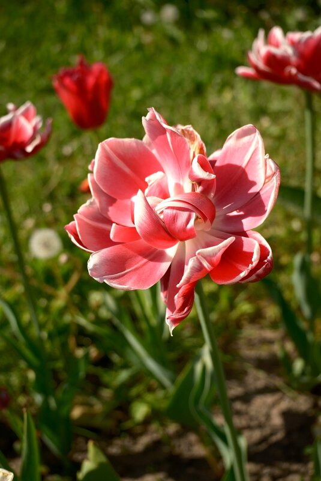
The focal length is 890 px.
Input: From where this photo was taken, how far away is the tulip in background seen at [84, 92]?
Output: The distance between the lens and the tulip in background seen at [84, 92] is 30.1 inches.
Input: How far does the curled petal seen at [130, 265] lie from the point of view of this shot?
Output: From where the picture was taken, the curled petal seen at [130, 265] is about 19.9 inches away.
Input: How far back from the lens is the pink tulip seen at [177, 211]?
Output: Looking through the camera, the pink tulip seen at [177, 211] is about 19.2 inches away.
Input: Is it the case that the surface at [278, 62] is closer to the camera than the surface at [272, 330]? (Y/N)
Output: Y
Input: What distance is there between the tulip leaf seen at [198, 402] and the pink tulip seen at [177, 211]?
Output: The segment joining the tulip leaf seen at [198, 402] and the pink tulip seen at [177, 211] has a length of 8.4 inches.
Input: how far away is the tulip leaf seen at [198, 402] from the camera in this shot
Output: In camera coordinates, the tulip leaf seen at [198, 402] has a depth of 25.7 inches.
